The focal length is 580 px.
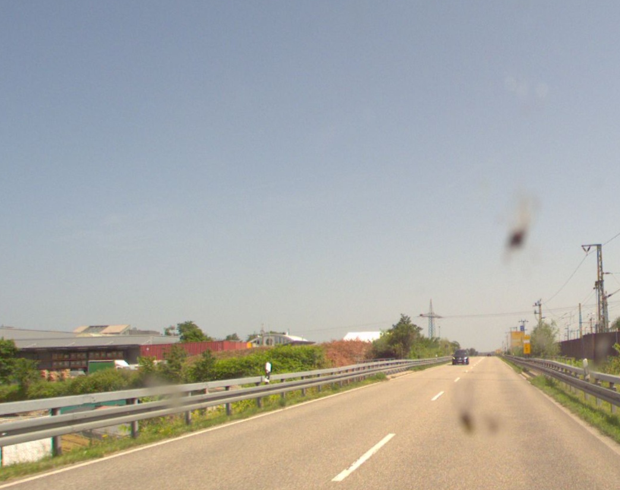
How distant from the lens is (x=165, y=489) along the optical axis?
7083 mm

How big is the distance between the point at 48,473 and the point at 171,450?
1.92 metres

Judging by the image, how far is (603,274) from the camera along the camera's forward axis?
44.7m

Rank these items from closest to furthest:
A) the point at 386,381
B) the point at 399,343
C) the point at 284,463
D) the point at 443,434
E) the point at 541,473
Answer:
the point at 541,473 < the point at 284,463 < the point at 443,434 < the point at 386,381 < the point at 399,343

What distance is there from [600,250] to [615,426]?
40.9 meters

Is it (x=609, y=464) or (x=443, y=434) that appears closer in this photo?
(x=609, y=464)

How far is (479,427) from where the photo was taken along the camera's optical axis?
11023 millimetres

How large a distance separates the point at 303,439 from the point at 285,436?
59 cm

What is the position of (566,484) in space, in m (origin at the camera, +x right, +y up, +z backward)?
(2.81, -2.61, -5.72)

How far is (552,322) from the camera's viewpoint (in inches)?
2378

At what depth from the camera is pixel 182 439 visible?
11345 millimetres

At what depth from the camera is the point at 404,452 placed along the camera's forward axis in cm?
860

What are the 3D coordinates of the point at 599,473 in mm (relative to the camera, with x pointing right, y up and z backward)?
(3412, -2658, -6026)

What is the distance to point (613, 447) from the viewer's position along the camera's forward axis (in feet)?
25.4

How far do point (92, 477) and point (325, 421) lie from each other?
598 centimetres

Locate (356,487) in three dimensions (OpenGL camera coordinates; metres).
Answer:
(0.49, -2.69, -6.37)

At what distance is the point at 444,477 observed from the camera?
661cm

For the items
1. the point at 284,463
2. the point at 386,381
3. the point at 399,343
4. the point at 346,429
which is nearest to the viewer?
the point at 284,463

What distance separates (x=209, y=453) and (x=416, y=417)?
5.61 m

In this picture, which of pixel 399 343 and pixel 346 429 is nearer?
pixel 346 429

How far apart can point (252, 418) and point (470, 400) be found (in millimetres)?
7235

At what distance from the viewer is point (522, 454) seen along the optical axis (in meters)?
7.80

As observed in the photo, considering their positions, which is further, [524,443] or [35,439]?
[35,439]
